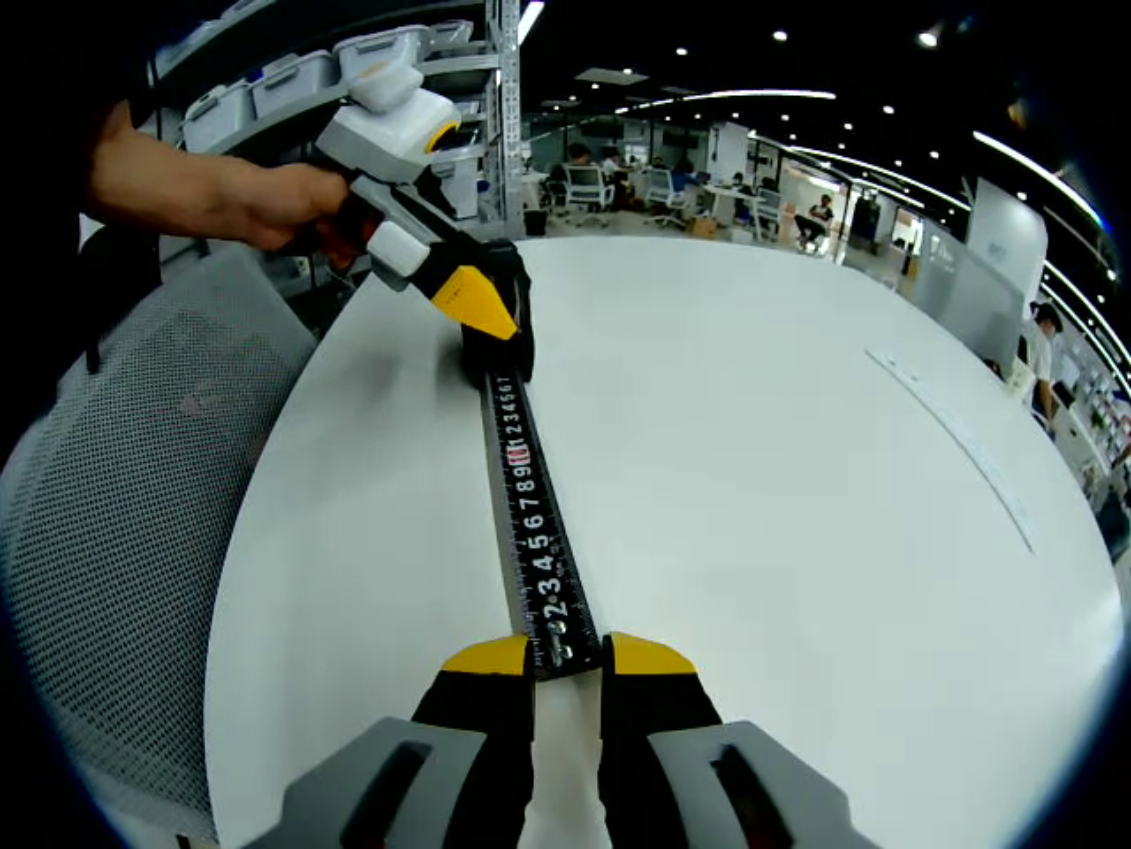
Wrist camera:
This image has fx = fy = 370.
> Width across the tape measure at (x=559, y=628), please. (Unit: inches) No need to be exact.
About 1 inch
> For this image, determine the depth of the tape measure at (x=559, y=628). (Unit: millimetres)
About 111 millimetres
